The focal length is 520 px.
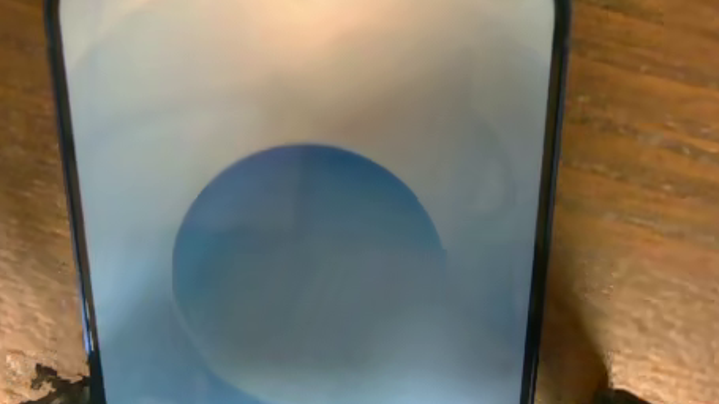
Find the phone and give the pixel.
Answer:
(305,231)

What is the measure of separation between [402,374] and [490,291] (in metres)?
0.021

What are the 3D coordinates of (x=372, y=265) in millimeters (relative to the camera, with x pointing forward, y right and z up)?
(83, 2, -10)

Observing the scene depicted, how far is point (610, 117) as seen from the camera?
8.5cm

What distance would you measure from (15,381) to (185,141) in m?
0.060

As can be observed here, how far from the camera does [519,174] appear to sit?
0.267 feet

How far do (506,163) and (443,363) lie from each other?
35mm

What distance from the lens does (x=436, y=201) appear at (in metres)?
0.082

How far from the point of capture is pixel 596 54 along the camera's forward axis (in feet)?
0.272

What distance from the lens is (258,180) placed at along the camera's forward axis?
0.080 meters

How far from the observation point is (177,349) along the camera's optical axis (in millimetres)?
85

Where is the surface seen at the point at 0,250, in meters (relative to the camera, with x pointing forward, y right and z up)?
(0.090, -0.064, -0.009)

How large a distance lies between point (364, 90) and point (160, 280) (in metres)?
0.044

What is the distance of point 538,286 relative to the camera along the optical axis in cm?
8.6

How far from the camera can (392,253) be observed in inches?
3.26
